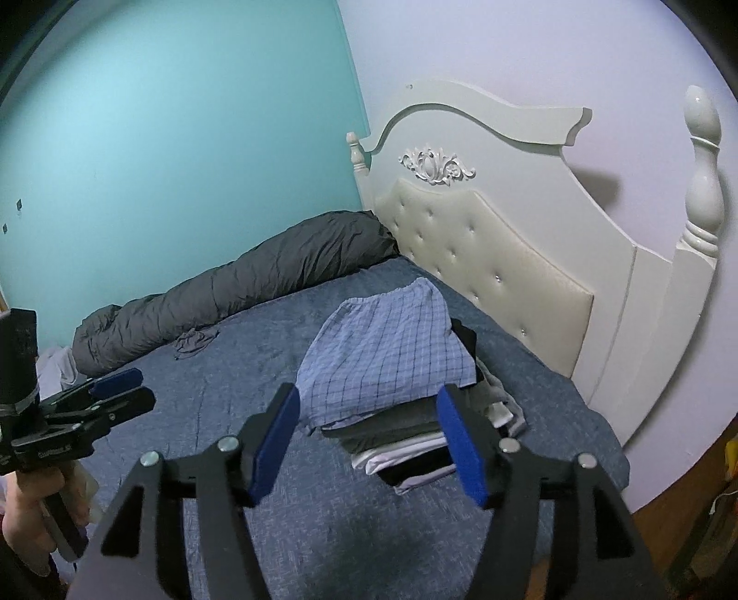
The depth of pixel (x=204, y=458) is 6.6 centimeters.
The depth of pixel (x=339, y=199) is 134.9 centimeters.
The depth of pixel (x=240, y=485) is 6.0 centimeters.
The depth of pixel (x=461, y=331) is 38.7 centimeters.
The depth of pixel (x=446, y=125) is 54.3 centimeters.
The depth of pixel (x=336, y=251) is 109.4 centimeters.
